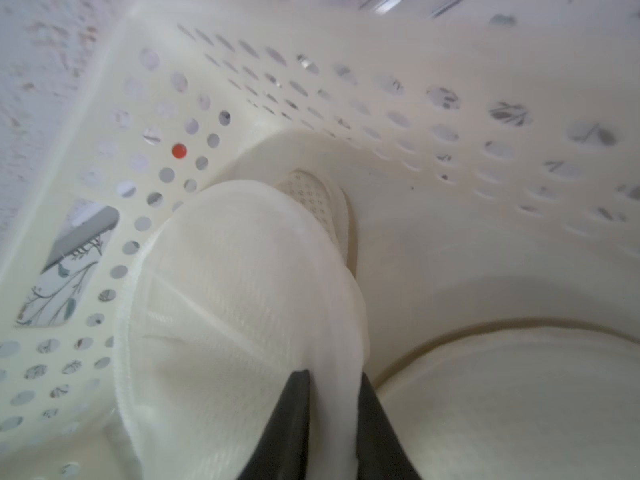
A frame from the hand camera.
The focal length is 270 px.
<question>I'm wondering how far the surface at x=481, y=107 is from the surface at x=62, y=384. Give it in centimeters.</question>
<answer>About 24 cm apart.</answer>
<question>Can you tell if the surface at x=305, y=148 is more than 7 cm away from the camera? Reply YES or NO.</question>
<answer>YES.</answer>
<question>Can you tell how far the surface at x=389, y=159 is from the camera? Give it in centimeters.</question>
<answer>Looks like 12 cm.</answer>
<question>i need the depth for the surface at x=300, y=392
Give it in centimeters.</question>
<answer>About 8 cm.</answer>
